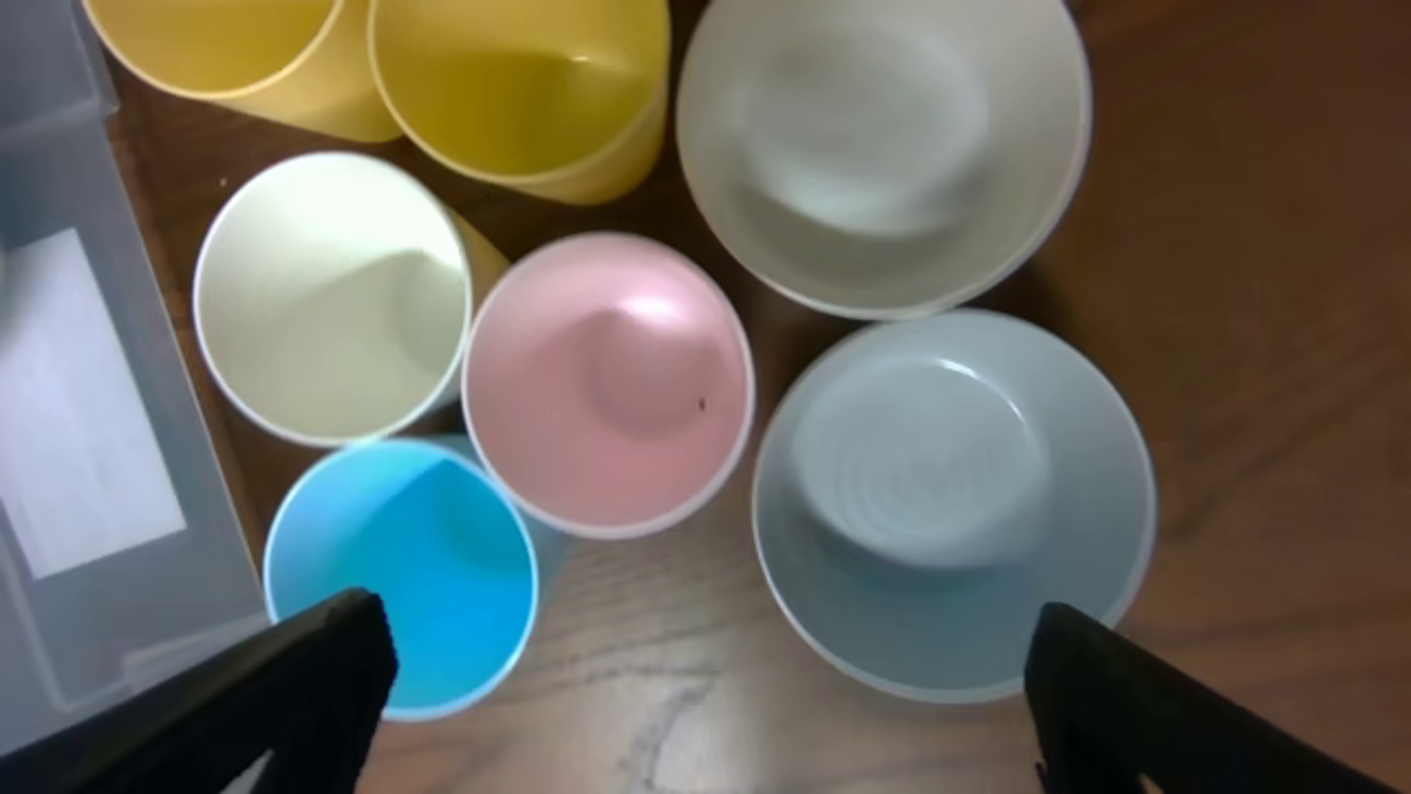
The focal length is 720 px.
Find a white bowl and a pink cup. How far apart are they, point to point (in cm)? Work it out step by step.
White bowl: at (957, 486), depth ≈ 25.6 cm
Pink cup: at (609, 371), depth ≈ 26.4 cm
Gap in the image plane ≈ 13.2 cm
Depth gap = 26.4 - 25.6 = 0.8 cm
Distance = sqrt(gap in the image plane^2 + depth gap^2) = sqrt(13.2^2 + 0.8^2) = 13.2 cm
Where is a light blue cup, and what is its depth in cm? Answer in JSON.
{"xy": [400, 526], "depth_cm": 24.7}
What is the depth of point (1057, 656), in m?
0.092
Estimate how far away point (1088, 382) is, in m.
0.213
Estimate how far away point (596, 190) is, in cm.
22.1
